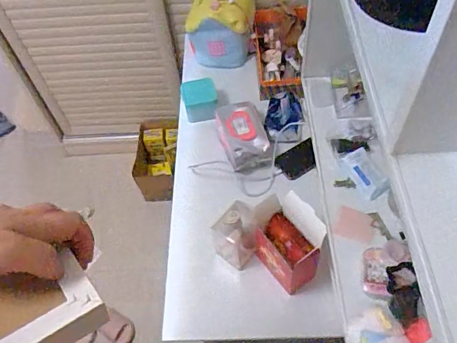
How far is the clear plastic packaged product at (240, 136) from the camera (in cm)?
115.2
